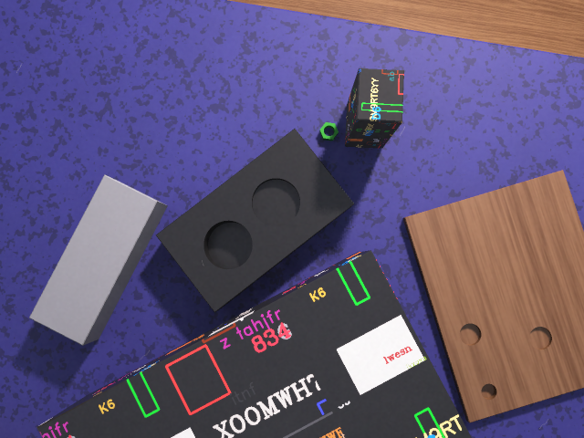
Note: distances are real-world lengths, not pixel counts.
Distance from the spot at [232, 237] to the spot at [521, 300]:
226 millimetres
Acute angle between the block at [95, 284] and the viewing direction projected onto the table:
31°
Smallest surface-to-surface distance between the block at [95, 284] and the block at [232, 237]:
9 millimetres
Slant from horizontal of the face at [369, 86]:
0°
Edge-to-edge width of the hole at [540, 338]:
17 millimetres
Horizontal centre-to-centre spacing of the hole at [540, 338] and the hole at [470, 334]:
53 millimetres
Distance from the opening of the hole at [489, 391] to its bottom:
7 millimetres
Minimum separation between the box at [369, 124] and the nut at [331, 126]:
6 millimetres
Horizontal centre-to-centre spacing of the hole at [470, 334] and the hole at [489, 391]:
45 millimetres
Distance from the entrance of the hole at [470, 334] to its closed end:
4 millimetres
